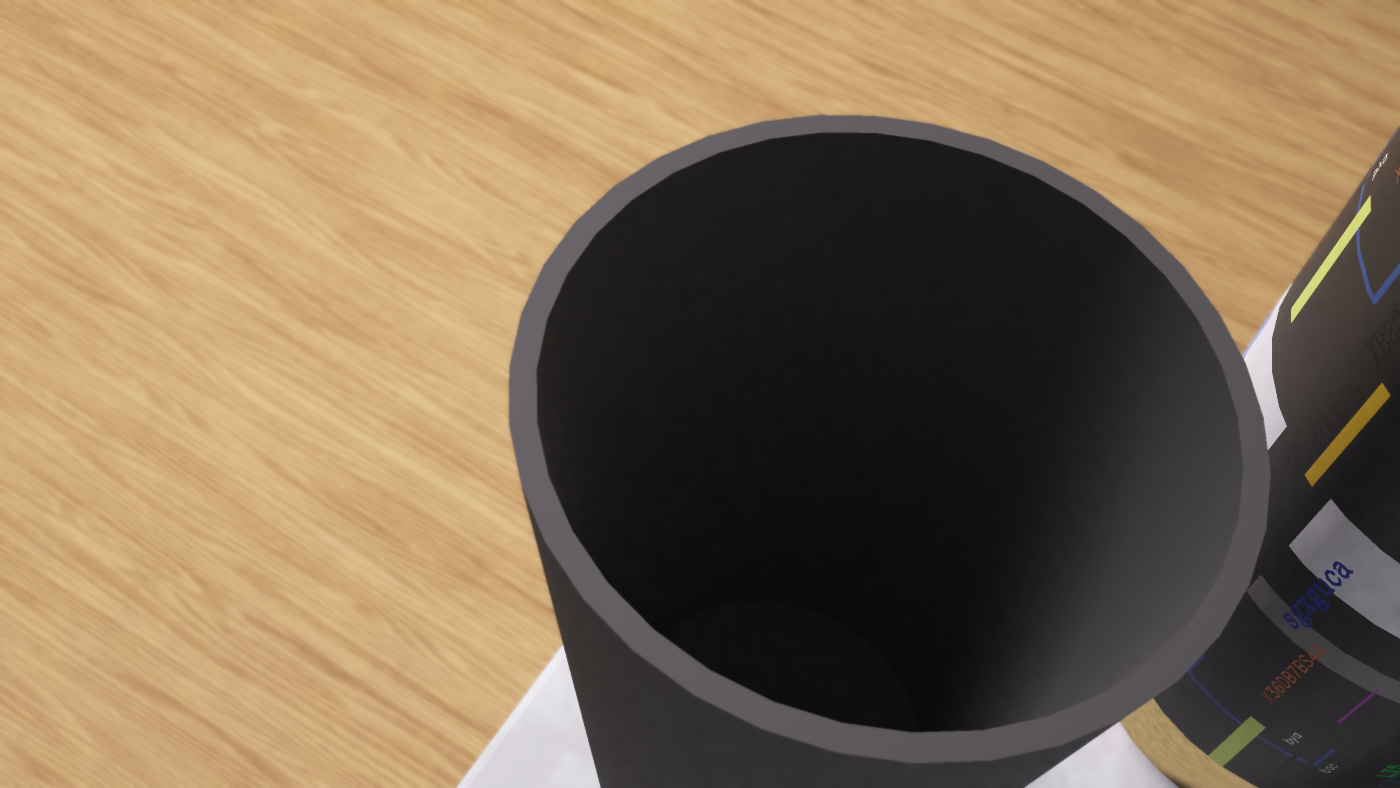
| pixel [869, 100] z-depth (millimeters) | 1403 |
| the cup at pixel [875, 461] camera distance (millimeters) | 230 |
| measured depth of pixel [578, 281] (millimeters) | 170 |
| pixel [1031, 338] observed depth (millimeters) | 197 |
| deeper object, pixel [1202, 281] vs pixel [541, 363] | pixel [1202, 281] |
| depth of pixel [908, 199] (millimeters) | 191 |
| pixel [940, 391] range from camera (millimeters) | 214 |
